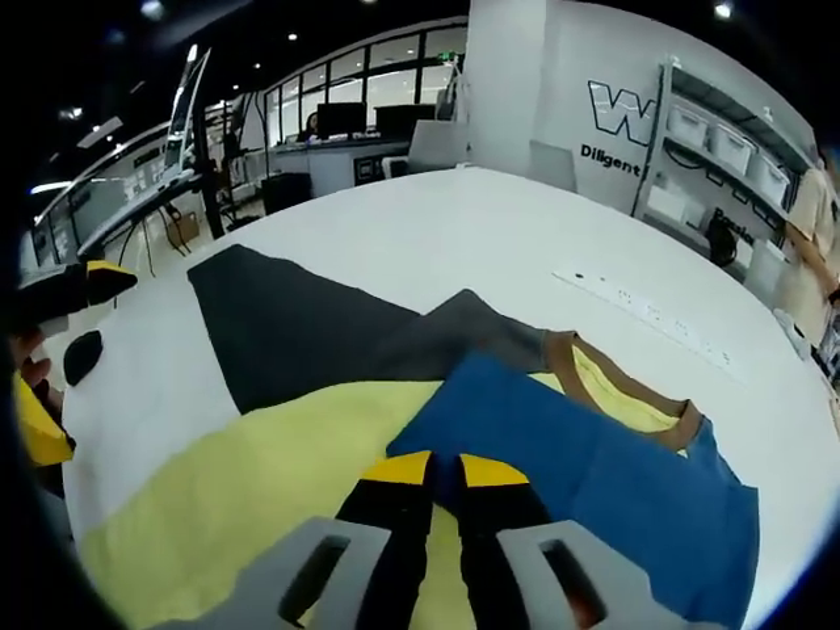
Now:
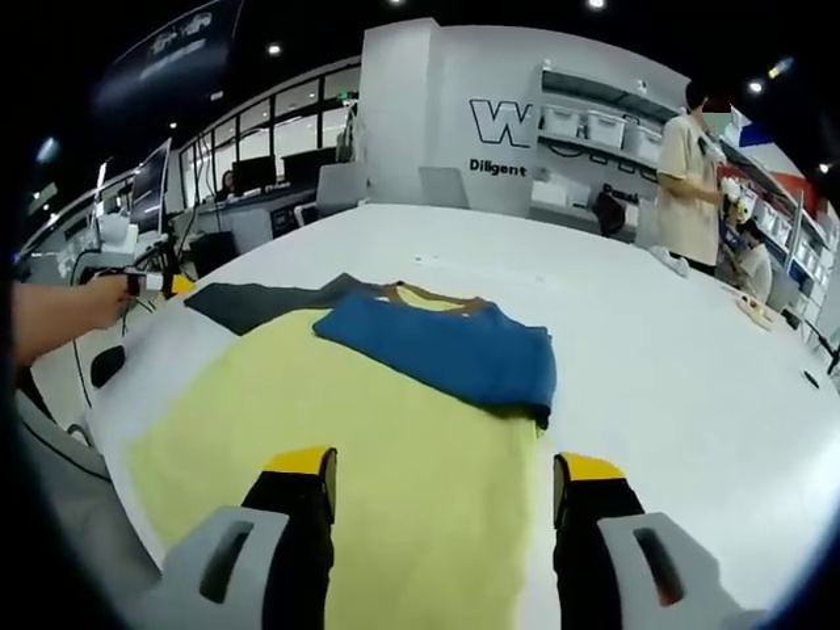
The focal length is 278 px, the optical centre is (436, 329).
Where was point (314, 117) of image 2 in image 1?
[412, 73]
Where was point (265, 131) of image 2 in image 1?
[358, 82]
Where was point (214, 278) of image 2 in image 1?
[242, 238]
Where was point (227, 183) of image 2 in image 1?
[312, 124]
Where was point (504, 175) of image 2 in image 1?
[617, 169]
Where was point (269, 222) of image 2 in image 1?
[352, 170]
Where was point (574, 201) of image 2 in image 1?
[687, 219]
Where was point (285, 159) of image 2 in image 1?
[378, 109]
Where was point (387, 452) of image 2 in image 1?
out of view
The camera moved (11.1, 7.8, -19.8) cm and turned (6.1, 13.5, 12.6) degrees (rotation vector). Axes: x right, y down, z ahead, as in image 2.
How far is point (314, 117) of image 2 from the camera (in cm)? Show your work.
Match in image 1: (412, 73)
Lens distortion: too large to triangulate
Depth ≈ 263.9 cm
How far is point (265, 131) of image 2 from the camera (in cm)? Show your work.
Match in image 1: (358, 82)
Lens distortion: too large to triangulate
Depth ≈ 284.9 cm
